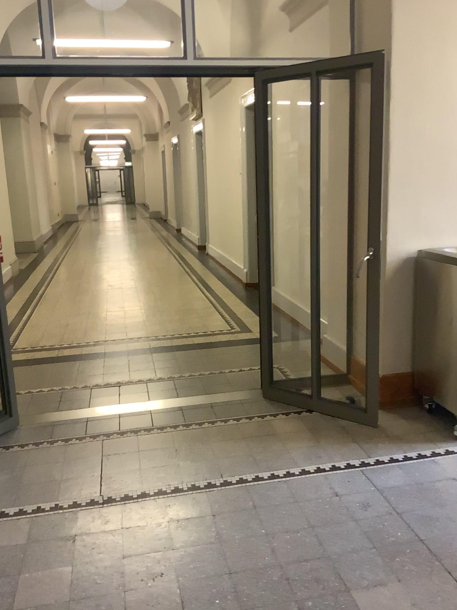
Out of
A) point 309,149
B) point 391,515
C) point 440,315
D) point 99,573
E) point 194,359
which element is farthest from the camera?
point 194,359

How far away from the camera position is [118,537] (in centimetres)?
249

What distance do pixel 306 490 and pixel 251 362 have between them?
1934 millimetres

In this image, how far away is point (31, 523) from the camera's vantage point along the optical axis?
2611mm

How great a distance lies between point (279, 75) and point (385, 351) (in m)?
1.85

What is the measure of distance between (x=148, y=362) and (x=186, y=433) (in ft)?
4.53

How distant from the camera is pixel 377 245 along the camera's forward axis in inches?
128

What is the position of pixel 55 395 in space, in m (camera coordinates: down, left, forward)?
(0.63, 1.22, 4.11)

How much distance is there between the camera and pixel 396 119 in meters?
3.39

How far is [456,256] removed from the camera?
341cm

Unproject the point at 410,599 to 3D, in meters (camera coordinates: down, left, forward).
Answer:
(1.04, -0.64, 2.08)

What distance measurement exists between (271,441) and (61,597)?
1477 mm

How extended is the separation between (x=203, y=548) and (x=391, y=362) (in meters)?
1.91

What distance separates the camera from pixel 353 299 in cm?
347

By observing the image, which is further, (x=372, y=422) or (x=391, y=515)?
(x=372, y=422)

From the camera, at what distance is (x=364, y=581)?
2.18 m

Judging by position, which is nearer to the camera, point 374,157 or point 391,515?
point 391,515

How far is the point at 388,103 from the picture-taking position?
325 centimetres

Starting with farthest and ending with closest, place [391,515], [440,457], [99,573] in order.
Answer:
1. [440,457]
2. [391,515]
3. [99,573]

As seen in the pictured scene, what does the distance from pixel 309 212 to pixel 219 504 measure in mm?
1987

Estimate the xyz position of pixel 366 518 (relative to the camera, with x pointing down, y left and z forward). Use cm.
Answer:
(93, -61, 256)

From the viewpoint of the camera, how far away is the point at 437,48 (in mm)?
3346

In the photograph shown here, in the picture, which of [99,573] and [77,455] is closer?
[99,573]
